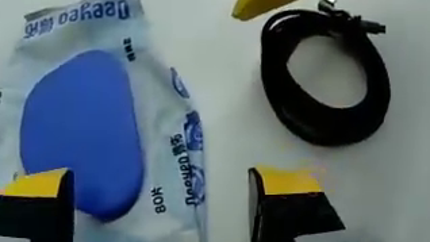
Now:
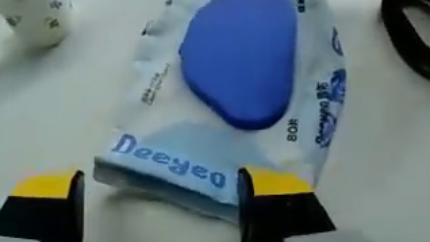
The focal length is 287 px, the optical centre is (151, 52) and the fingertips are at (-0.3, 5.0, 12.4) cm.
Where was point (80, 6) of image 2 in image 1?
out of view
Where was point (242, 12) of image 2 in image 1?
[71, 85]
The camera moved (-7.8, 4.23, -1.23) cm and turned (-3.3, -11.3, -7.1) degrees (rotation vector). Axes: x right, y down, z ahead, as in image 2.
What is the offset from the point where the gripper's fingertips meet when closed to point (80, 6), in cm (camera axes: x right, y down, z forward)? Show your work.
Same point in image 1: out of view, so can't triangulate
Depth by eye ≈ 25.3 cm
Right of the camera ≈ -6.4 cm
Down from the camera ≈ -4.2 cm
From the fingertips = (right, down, depth) - fingertips = (-6.4, -4.2, 25.3) - (-0.3, 5.0, 12.4) = (-6.1, -9.2, 12.9) cm
Would the fingertips close on that exact spot? no
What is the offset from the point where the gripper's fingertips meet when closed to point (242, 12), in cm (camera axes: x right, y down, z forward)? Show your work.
Same point in image 1: (71, 85)
Lens distortion: small
With the camera's turn undone = (71, 85) rotated by (3.3, 11.3, 7.1) degrees = (127, 61)
Shift in x = 127 - 242 = -115 px
Pixels from centre = 127 - 151 = -24 px
Depth = (focal length * move right - pixels from centre * move ahead) / shift = (287 * (-7.8) - (-24) * (-1.23)) / (-115) = (-2238.6 - 29.52) / (-115) = -2268.12 / (-115) = 19.7 cm
Right of the camera ≈ 6.6 cm
Down from the camera ≈ -2.8 cm
From the fingertips = (right, down, depth) - fingertips = (6.6, -2.8, 19.7) - (-0.3, 5.0, 12.4) = (6.9, -7.8, 7.3) cm
Would the fingertips close on that exact spot? no
